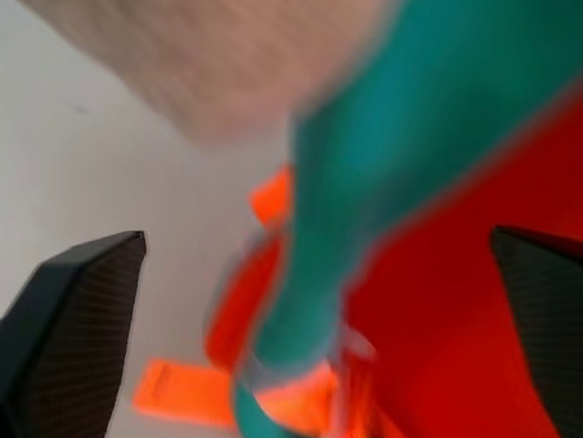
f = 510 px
what is the distance from camera to the point at x=555, y=291 minus the distance to the point at x=13, y=363
A. 13 millimetres
B. 7 millimetres
C. 24 millimetres
Answer:
C
Say how far the point at x=13, y=363 is from the point at x=124, y=235.
A. 82 millimetres
B. 38 millimetres
C. 180 millimetres
D. 391 millimetres
Answer:
B
Range to the point at x=538, y=254?
A. 48 millimetres
B. 88 millimetres
Answer:
B
